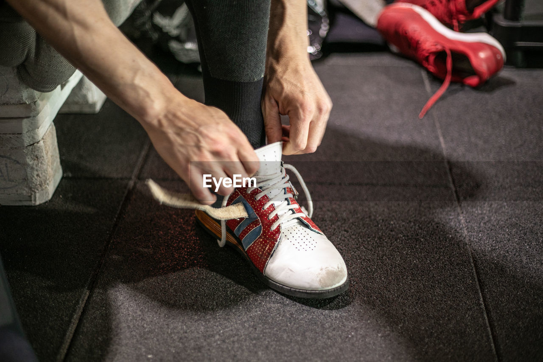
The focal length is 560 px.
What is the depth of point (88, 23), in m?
0.539
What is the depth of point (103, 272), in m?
0.729
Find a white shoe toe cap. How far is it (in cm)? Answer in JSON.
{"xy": [306, 261], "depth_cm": 69.4}
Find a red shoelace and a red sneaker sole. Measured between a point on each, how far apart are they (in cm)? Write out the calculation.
Red shoelace: at (441, 87), depth ≈ 113.8 cm
Red sneaker sole: at (266, 280), depth ≈ 70.4 cm
Gap in the image plane ≈ 47.4 cm
Depth gap = 113.8 − 70.4 = 43.4 cm
Total distance = √(gap in the image plane² + depth gap²) = √(47.4² + 43.4²) = 64.3 cm
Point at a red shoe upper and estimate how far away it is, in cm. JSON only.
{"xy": [440, 46], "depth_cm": 114.3}
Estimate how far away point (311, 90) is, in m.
0.678
